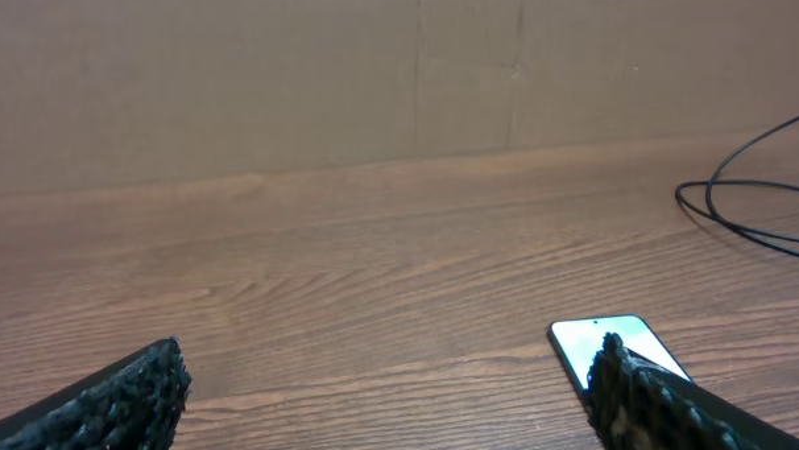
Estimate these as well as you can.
Determine how far the end effector tips are from the phone.
A. 13.1 cm B. 26.6 cm

B. 26.6 cm

